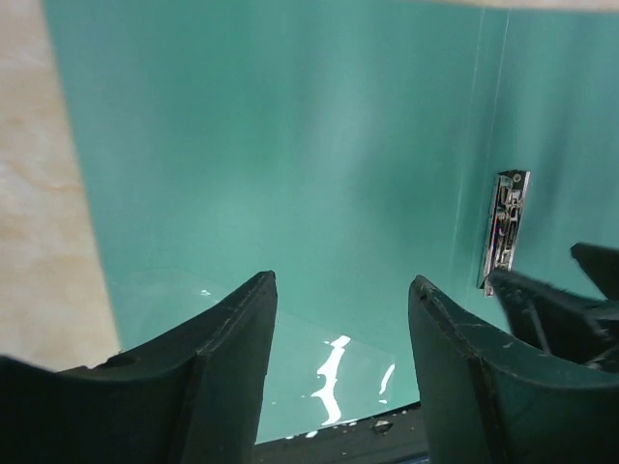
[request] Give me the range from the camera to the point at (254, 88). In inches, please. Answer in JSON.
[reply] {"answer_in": 9.1}
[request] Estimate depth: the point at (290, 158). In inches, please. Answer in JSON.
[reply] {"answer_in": 9.9}
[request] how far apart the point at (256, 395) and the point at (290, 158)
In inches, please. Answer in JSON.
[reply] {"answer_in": 6.3}
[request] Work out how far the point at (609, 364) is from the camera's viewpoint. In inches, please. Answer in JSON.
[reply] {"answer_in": 7.1}
